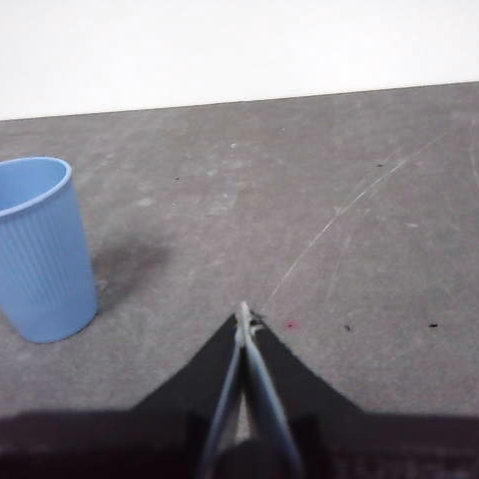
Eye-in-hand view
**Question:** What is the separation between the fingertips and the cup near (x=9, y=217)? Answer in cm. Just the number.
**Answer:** 17.3

